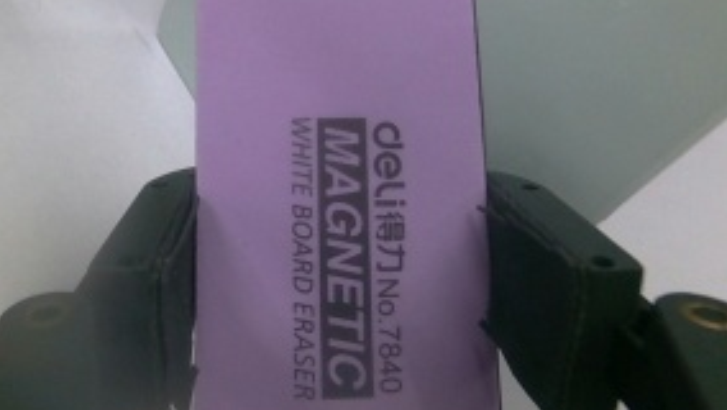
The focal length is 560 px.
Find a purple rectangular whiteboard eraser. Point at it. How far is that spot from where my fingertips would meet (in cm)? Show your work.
Where the fingertips would meet: at (332, 208), depth ≈ 11.2 cm
Purple rectangular whiteboard eraser: at (346, 395), depth ≈ 7.8 cm
Ahead = object depth - fingertip depth = 7.8 - 11.2 = -3.4 cm
Right of the fingertips ≈ -0.1 cm
Down from the fingertips ≈ 2.4 cm
Straight-line distance = √(ahead² + right² + down²) = √((-3.4)² + (-0.1)² + 2.4²) = 4.2 cm
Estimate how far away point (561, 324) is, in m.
0.067
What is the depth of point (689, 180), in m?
0.282
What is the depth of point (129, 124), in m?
0.262
